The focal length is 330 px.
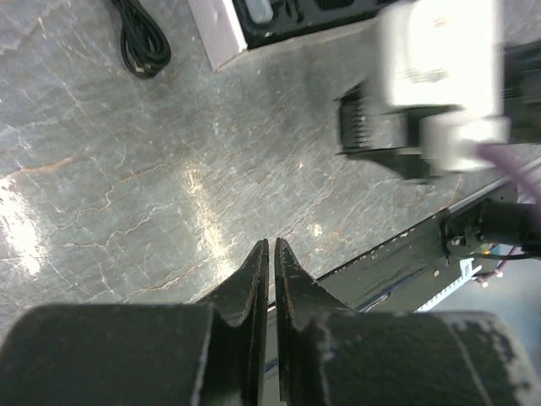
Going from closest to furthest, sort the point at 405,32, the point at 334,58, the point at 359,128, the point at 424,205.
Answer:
the point at 405,32 < the point at 359,128 < the point at 334,58 < the point at 424,205

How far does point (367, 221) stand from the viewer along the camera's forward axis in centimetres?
39.1

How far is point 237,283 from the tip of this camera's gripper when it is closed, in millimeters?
54

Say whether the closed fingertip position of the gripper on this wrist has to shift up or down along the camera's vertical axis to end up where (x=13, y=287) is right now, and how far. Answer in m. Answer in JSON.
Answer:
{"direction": "down", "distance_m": 0.039}

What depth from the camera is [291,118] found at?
1.063 feet

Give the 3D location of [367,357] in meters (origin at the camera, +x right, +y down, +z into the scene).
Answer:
(0.009, 0.015, 0.032)

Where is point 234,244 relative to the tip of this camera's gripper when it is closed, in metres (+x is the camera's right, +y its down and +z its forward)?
(-0.036, 0.019, 0.158)

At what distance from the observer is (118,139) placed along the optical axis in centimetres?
25.0

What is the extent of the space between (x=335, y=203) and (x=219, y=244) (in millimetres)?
137

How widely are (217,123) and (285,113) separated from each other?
0.230 ft

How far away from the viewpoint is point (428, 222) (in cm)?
44.9

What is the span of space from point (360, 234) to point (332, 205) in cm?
5.7

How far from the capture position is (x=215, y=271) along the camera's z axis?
0.301 m

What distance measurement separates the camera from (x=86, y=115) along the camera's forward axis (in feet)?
0.779

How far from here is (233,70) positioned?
0.290m

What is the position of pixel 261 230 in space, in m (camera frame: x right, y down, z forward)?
(-0.013, 0.025, 0.320)

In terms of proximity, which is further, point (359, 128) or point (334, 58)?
point (334, 58)

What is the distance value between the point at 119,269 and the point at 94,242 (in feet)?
0.094

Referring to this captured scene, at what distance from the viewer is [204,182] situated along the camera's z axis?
0.287 metres

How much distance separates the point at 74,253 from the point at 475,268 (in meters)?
0.544

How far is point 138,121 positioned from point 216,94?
0.070m

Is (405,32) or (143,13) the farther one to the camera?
(143,13)

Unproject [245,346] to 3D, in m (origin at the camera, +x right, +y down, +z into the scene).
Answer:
(-0.007, 0.033, 0.076)

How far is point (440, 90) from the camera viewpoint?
0.132m

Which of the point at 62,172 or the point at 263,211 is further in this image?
the point at 263,211

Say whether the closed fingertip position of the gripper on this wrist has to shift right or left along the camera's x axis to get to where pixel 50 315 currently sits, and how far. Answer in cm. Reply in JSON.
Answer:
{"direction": "left", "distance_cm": 2.2}

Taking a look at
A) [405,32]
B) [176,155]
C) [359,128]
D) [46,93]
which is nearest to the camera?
[405,32]
